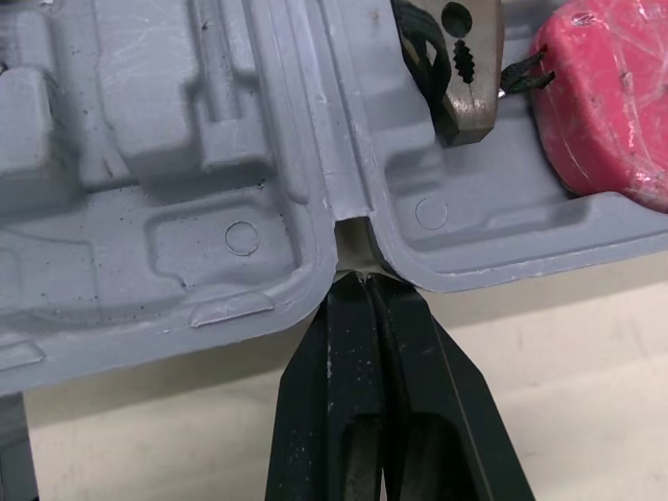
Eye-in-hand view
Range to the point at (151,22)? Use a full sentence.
The photo places the point at (151,22) at a depth of 9.1 centimetres.
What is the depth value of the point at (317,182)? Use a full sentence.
From the look of it, the point at (317,182) is 8.4 centimetres from the camera.
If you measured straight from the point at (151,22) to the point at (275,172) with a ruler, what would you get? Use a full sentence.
The point at (275,172) lies at a distance from the point at (151,22) of about 4.3 centimetres.
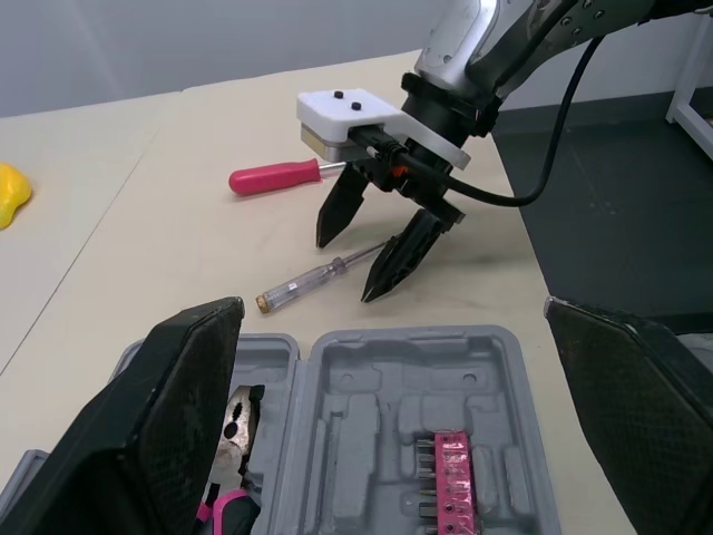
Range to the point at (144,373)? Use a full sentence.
The photo places the point at (144,373) at a depth of 6.4 centimetres.
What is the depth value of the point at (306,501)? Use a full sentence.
From the look of it, the point at (306,501) is 20.4 centimetres from the camera.
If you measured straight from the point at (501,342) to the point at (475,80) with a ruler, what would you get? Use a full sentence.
The point at (475,80) lies at a distance from the point at (501,342) of about 14.8 centimetres.
